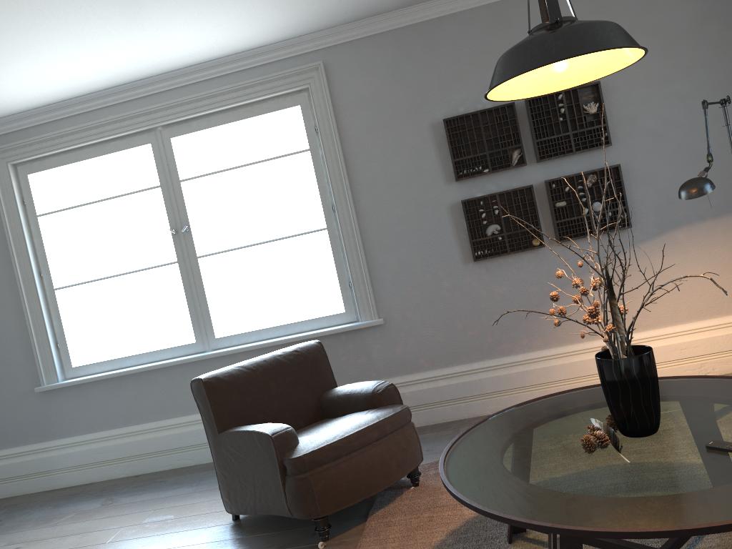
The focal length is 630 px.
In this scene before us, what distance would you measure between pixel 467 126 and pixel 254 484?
2.57 meters

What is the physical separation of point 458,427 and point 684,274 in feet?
5.74

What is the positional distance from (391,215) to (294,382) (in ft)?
4.52

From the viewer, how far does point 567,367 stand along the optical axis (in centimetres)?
416

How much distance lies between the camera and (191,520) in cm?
350

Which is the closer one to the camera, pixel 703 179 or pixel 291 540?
pixel 703 179

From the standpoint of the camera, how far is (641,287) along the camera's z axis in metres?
4.10

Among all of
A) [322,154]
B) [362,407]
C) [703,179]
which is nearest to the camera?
[703,179]

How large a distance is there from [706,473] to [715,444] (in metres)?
0.18

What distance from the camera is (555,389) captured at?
418 cm

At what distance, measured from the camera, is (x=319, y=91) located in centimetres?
429

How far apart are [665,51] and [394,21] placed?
5.68 ft

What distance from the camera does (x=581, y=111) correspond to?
4.02 m

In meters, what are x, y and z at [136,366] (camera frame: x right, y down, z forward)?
(-1.68, 0.70, 4.65)

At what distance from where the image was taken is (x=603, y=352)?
84.3 inches

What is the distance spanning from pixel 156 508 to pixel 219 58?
2.93 metres

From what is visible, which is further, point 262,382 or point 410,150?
point 410,150

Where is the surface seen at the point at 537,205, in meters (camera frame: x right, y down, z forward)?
(1.12, -0.43, 4.16)

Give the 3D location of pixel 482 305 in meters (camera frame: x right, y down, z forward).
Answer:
(0.78, 0.24, 4.25)

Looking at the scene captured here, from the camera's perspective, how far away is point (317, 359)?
368 cm

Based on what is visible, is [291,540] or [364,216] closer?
[291,540]

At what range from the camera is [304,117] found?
4377 millimetres

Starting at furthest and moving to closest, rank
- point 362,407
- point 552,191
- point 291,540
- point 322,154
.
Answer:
point 322,154 → point 552,191 → point 362,407 → point 291,540
